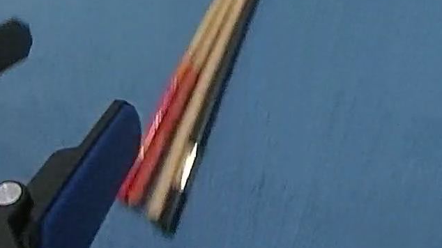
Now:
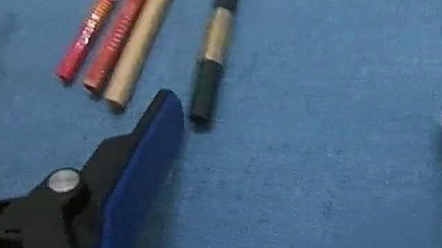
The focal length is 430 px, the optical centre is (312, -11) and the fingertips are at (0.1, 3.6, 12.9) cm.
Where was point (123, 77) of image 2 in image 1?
[159, 196]
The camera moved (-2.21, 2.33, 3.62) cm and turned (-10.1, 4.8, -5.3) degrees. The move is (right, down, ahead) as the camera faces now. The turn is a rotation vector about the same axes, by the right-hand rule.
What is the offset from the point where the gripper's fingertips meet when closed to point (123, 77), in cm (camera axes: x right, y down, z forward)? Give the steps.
Same point in image 1: (159, 196)
Lens distortion: too large to triangulate
Estimated depth ≈ 12.8 cm
Right of the camera ≈ -6.2 cm
Down from the camera ≈ 2.9 cm
From the fingertips = (right, down, depth) − fingertips = (-6.2, 2.9, 12.8) − (0.1, 3.6, 12.9) = (-6.3, -0.7, -0.1) cm
Would the fingertips close on that exact spot? no
